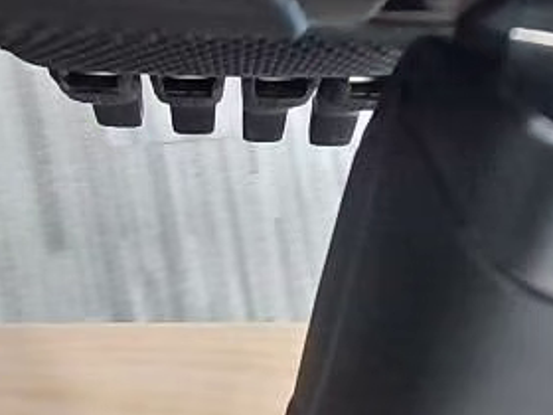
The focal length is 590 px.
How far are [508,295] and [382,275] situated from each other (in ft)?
0.04

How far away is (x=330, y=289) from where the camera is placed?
6.7 cm

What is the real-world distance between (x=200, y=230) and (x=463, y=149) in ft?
2.77

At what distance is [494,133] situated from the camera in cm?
4.5

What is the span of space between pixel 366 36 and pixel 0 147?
2.224 ft

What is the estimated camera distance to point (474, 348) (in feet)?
0.16

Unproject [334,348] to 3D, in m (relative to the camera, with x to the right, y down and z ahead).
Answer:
(0.006, 0.014, 0.061)

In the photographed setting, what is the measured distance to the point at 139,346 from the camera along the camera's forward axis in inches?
15.98

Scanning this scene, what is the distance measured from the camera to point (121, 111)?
147 mm

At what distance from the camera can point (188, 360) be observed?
1.229ft

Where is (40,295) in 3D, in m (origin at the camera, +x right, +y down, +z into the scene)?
(-0.279, 0.103, 0.678)

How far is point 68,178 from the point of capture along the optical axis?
71.6 cm

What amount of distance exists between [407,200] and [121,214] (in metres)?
0.76

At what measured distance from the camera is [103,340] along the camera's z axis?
17.05 inches

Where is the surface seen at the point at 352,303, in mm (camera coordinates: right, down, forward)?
(7, 9, 58)

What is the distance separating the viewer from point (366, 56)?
0.07m

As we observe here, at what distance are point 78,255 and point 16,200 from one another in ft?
0.34
